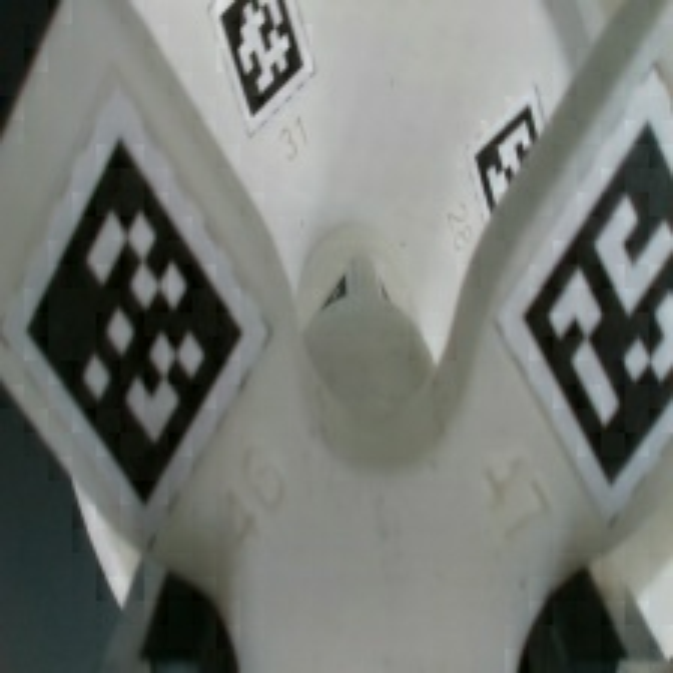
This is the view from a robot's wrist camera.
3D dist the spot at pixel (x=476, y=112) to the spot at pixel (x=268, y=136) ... 2.3 inches
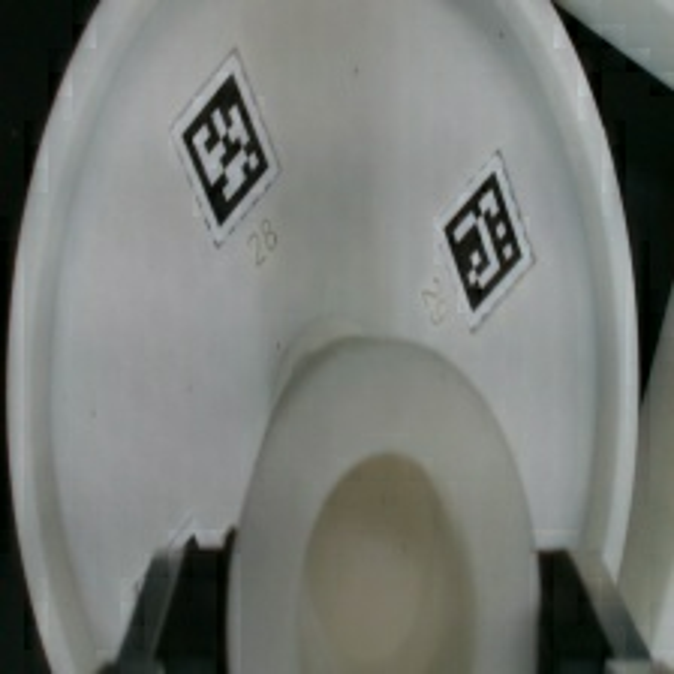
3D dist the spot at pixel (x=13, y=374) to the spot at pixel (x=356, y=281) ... 4.1 inches
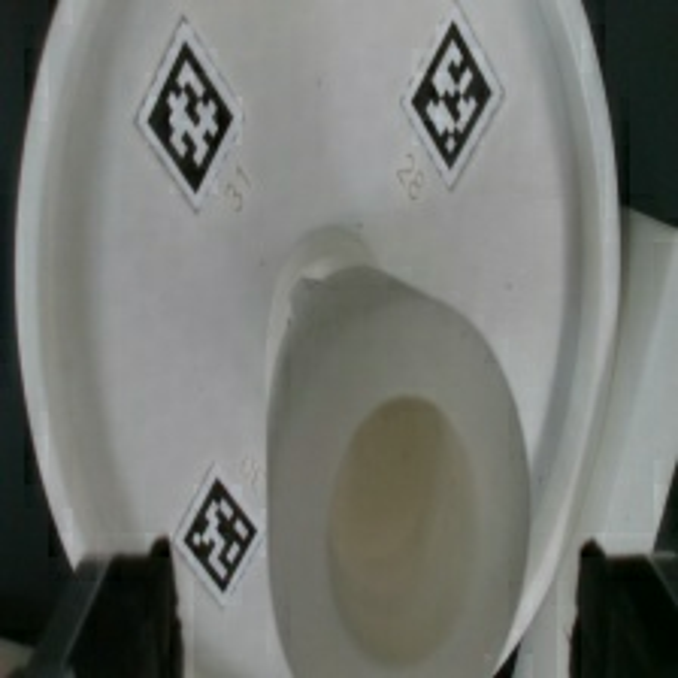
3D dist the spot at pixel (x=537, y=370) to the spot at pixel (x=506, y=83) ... 2.4 inches
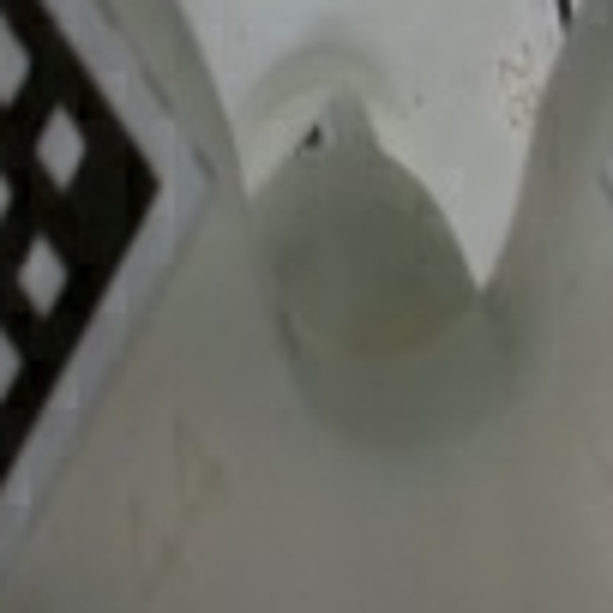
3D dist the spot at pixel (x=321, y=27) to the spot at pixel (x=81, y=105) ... 5.0 inches
